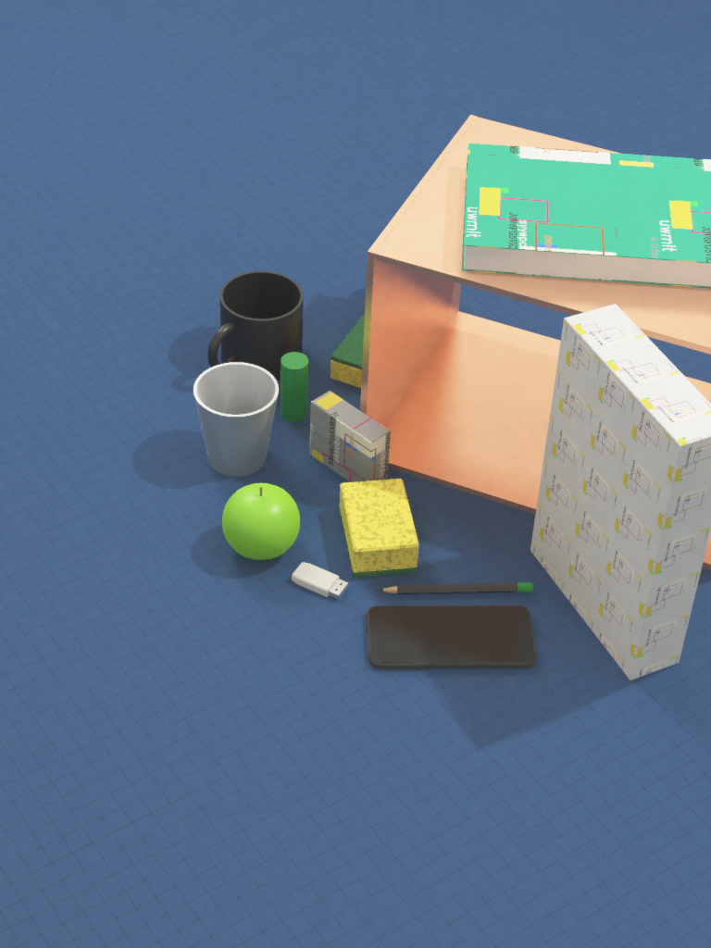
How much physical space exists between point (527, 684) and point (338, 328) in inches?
20.97

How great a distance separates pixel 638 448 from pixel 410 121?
0.930 m

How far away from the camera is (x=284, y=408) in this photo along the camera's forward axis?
5.851 ft

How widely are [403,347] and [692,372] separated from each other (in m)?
0.332

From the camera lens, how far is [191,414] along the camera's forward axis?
179.5 cm

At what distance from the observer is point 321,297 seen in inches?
76.77

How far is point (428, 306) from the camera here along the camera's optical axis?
1806 mm

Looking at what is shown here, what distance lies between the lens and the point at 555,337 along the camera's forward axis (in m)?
1.911

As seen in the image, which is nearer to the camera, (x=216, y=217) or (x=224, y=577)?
(x=224, y=577)

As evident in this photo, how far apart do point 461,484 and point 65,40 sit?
100.1cm

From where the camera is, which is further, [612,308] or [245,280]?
[245,280]

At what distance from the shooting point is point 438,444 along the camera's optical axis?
69.43 inches

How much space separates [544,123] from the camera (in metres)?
2.239

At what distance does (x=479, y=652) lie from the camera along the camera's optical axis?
1.557 metres

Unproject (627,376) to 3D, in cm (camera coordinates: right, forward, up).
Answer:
(22.1, 142.1, 7.9)

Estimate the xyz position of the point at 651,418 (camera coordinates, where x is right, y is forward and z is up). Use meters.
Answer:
(0.236, 1.391, 0.044)

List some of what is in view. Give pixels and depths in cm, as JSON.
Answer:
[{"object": "pencil", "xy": [460, 588], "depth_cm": 161.6}, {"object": "mug", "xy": [256, 333], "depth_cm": 179.4}]

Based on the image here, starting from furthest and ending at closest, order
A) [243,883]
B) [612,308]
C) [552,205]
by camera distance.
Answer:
[552,205], [612,308], [243,883]
